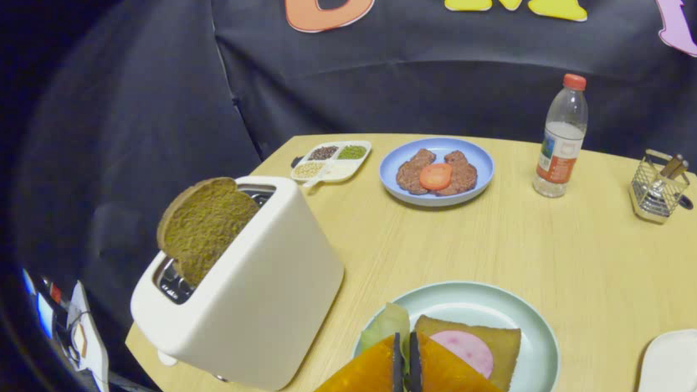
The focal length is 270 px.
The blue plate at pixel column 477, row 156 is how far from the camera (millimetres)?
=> About 484 mm.
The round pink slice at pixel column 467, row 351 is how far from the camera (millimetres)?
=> About 187 mm.
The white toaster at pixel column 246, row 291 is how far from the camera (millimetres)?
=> About 193 mm.
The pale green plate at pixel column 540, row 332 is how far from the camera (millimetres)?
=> About 181 mm.
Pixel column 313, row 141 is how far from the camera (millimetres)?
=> About 755 mm.
